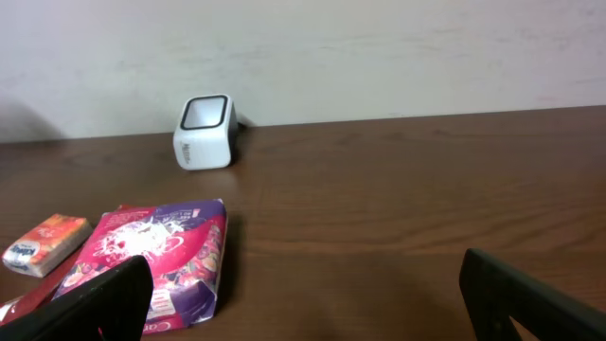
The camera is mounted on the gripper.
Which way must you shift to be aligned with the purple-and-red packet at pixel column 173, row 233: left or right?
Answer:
Left.
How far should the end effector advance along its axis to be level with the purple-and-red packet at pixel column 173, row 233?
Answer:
15.4cm.
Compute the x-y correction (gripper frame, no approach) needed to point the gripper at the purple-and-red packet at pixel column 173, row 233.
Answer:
Left: 11.5cm and down: 9.6cm.
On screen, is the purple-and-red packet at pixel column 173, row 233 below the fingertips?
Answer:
No.
